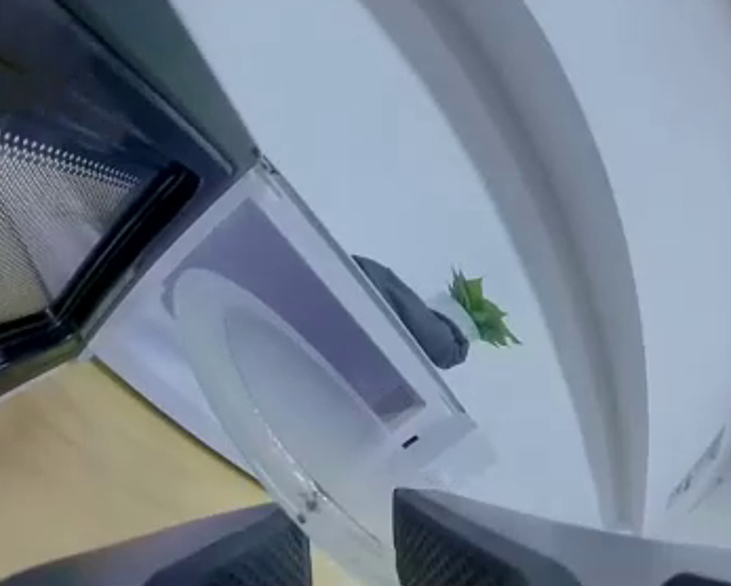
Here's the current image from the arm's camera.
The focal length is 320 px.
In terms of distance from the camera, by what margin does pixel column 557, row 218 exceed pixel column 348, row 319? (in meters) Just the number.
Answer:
0.396
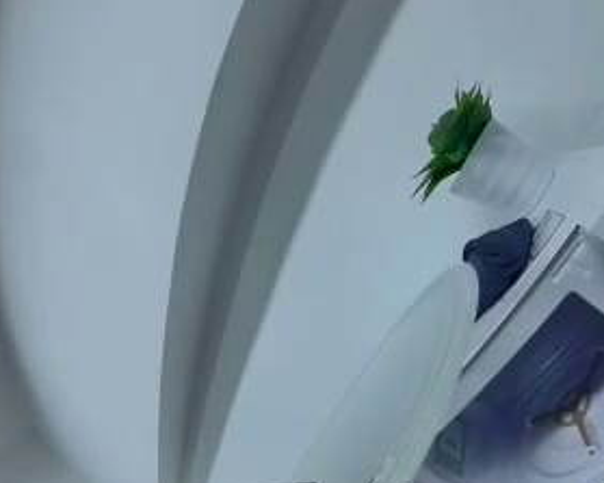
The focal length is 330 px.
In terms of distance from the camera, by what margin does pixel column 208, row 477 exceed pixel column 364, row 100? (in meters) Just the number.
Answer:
0.559
